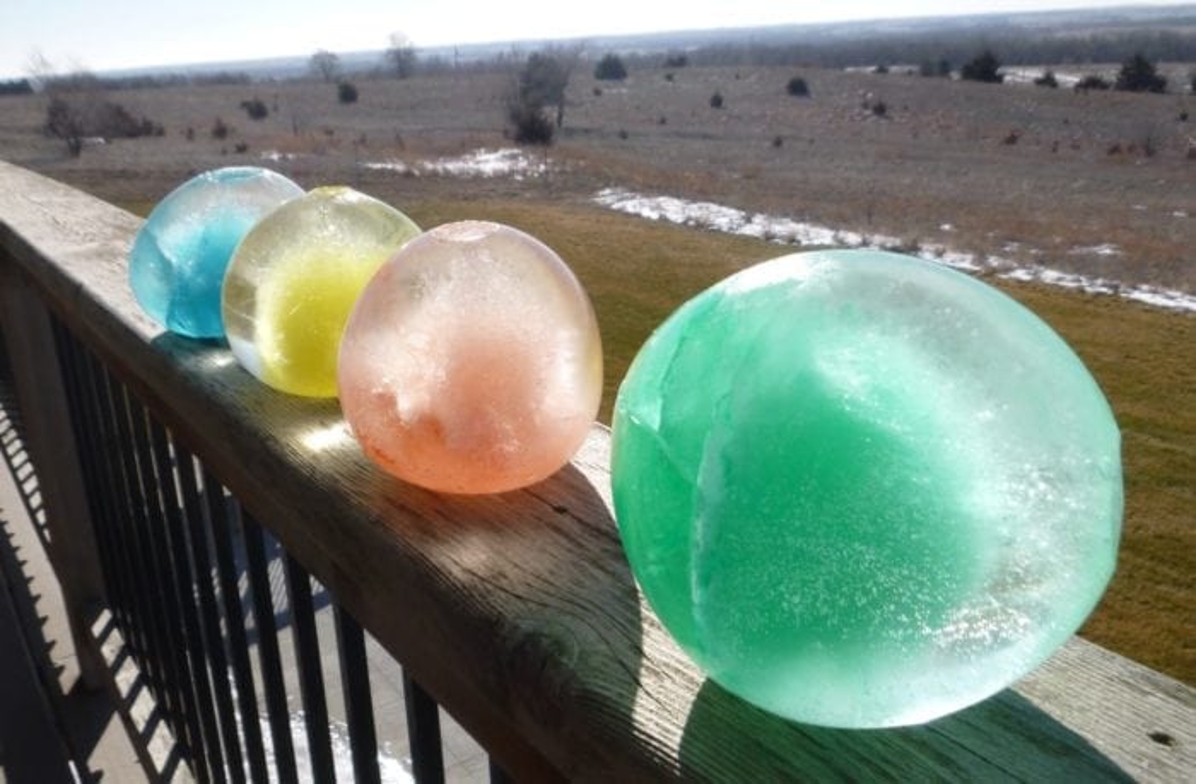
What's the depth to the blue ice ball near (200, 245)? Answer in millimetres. 988 mm from the camera.
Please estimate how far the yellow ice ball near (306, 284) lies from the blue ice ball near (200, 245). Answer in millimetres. That's roughly 175 mm.
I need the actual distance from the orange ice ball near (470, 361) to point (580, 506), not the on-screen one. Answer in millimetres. About 96 mm, straight-line.
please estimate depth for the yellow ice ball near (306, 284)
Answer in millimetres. 848 mm, roughly.
